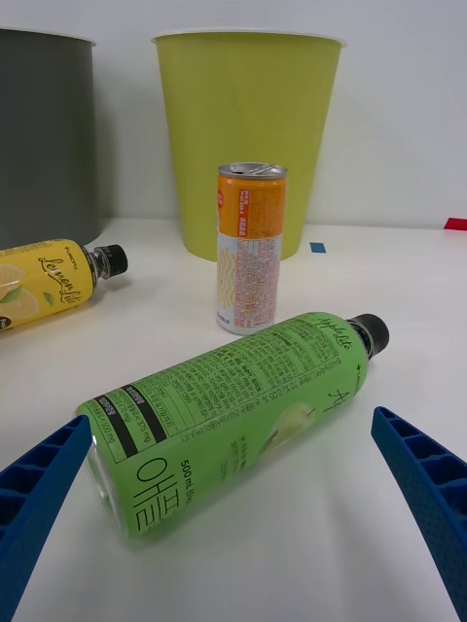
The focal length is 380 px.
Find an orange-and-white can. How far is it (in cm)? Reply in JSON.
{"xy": [250, 248], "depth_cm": 28.5}
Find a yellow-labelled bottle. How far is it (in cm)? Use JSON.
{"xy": [48, 281], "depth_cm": 31.7}
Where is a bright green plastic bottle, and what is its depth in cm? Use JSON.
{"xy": [234, 414], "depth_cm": 17.7}
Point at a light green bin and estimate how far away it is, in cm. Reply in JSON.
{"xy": [244, 136], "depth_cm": 37.7}
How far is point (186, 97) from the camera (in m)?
0.37
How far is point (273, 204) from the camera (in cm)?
27.4
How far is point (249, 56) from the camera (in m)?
0.33
